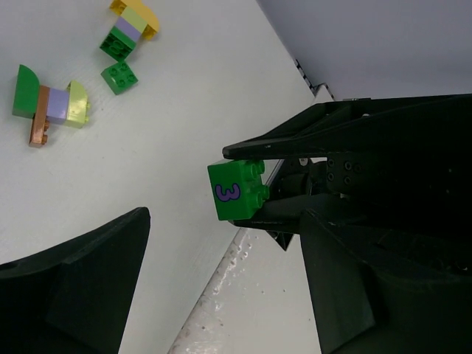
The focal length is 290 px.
<question>how far ahead along the gripper direction is the brown lego at (40, 125)</question>
<answer>0.152 meters</answer>
<question>Is the brown lego at (40, 125) on the left or right of the gripper as seen in the photo?</question>
<answer>left</answer>
<question>left shift needed to align gripper with the green brick at (116, 44)? Write 1 for yes and 0 for no.</question>
<answer>1</answer>
<question>how far do I still have to push forward to be even with the green lego at (240, 192)</question>
<answer>0.010 meters</answer>
